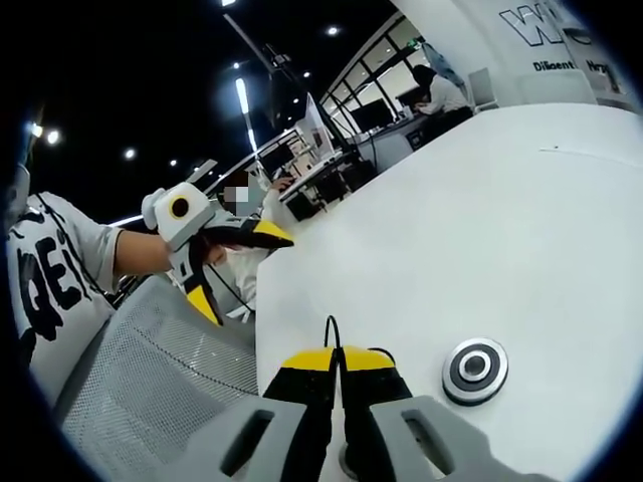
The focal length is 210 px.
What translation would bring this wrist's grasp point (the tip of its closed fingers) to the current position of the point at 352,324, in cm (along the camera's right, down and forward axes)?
(1.6, 1.7, 8.0)

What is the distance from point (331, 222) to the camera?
51.8 cm

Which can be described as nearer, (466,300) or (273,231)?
(466,300)

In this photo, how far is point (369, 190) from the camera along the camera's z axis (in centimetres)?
56.4

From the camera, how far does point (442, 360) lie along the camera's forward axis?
0.397 feet

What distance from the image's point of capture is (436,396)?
102mm

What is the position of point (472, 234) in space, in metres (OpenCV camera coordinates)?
(0.157, -0.014, 0.201)

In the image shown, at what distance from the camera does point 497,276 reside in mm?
142

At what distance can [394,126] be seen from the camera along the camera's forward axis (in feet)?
6.681

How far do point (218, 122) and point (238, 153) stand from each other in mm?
1344

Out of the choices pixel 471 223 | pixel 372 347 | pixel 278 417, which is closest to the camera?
pixel 278 417

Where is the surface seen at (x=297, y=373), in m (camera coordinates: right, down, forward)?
(-0.014, 0.052, 0.076)

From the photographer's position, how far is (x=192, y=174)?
364.5 cm

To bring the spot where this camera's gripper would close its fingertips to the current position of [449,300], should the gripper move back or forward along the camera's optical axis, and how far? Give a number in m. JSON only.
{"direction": "forward", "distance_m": 0.034}

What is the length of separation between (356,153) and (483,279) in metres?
0.707

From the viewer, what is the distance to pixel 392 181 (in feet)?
1.692

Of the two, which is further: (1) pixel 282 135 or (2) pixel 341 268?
(1) pixel 282 135

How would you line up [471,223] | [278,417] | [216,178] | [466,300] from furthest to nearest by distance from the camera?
1. [216,178]
2. [471,223]
3. [466,300]
4. [278,417]

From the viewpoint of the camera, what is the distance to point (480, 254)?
0.570 feet

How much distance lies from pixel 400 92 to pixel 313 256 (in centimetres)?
392.7

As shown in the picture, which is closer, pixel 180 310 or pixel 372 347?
pixel 372 347

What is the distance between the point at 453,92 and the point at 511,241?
2.137m

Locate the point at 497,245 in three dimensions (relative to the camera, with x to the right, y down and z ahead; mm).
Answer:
(165, -2, 166)

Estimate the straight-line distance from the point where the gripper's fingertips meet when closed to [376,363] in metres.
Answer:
0.047

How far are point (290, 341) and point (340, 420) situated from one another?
127 mm

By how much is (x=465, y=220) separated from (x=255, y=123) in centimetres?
460.3

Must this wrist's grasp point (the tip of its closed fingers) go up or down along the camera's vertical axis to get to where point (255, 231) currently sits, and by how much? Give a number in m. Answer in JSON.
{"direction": "up", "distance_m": 0.079}
